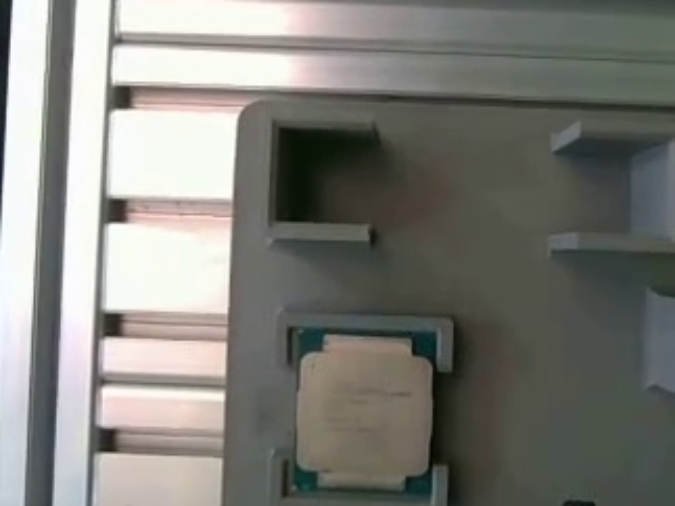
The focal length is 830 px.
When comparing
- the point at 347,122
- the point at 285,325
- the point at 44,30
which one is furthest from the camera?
the point at 44,30

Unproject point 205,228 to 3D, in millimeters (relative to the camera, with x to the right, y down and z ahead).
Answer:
(-46, -9, 292)

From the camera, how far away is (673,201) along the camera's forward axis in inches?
9.38

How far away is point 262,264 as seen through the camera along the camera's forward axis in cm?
28.3

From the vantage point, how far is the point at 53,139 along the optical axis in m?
0.29

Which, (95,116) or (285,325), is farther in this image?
(95,116)

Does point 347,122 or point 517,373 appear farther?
point 517,373

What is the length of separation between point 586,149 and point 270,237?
0.344 feet

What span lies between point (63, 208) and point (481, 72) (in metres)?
0.16

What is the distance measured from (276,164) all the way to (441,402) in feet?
0.32

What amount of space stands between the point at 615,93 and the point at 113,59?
0.580ft

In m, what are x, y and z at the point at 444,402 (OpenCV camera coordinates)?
(0.036, 0.050, 0.280)

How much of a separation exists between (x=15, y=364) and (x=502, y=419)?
169mm

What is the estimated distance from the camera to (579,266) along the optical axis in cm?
27.8

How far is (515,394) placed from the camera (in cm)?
27.9

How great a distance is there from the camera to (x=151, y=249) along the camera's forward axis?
11.53 inches

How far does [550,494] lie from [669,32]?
165 millimetres

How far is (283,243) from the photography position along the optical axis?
0.926 feet

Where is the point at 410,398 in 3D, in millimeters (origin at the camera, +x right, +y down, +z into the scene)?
(24, 46, 266)

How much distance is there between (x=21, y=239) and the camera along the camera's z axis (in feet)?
0.96

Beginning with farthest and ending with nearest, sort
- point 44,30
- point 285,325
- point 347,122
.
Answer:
point 44,30 → point 285,325 → point 347,122

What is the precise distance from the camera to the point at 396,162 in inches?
11.04
